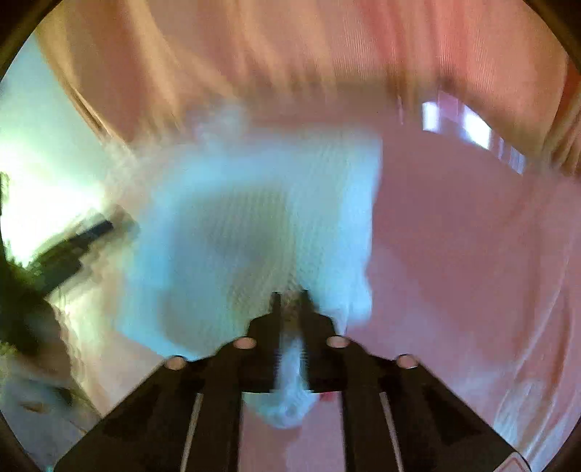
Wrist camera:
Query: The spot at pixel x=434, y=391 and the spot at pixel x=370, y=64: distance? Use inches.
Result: roughly 15.3 inches
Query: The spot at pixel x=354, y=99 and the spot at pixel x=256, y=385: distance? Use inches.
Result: roughly 15.9 inches
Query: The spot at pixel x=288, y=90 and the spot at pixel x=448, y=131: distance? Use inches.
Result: roughly 11.3 inches
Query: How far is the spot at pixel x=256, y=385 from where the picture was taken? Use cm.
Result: roughly 6.5 centimetres
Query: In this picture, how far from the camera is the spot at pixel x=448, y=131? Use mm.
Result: roughly 239 millimetres
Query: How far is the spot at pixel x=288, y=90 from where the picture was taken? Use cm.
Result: roughly 35.0 centimetres
